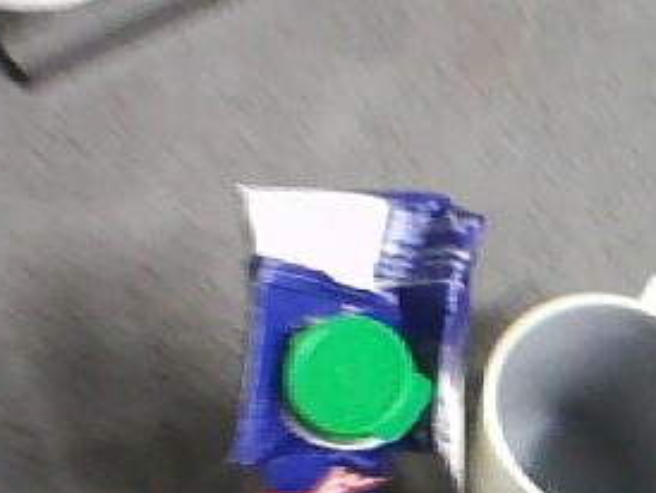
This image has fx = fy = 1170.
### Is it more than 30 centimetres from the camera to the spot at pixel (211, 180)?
Yes.

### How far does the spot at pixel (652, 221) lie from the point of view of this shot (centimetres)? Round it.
54 centimetres.

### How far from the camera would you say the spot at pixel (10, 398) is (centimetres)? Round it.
50 centimetres.

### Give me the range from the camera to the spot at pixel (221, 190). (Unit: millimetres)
559 millimetres.

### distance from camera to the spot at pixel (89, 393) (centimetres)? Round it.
51 centimetres.

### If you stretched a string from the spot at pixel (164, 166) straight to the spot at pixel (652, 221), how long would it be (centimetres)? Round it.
23 centimetres.

